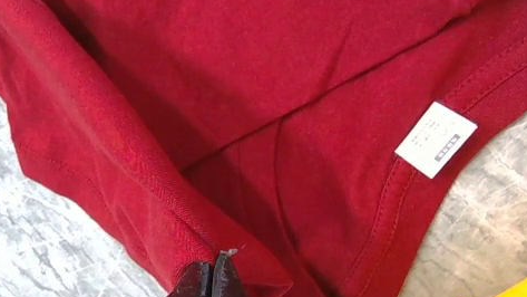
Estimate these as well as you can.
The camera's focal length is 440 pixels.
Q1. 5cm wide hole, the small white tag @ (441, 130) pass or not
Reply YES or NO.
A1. YES

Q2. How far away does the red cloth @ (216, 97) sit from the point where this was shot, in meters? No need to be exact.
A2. 0.21m

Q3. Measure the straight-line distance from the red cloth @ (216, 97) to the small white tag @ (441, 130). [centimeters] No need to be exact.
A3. 10cm

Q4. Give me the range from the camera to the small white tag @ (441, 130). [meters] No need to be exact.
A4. 0.17m

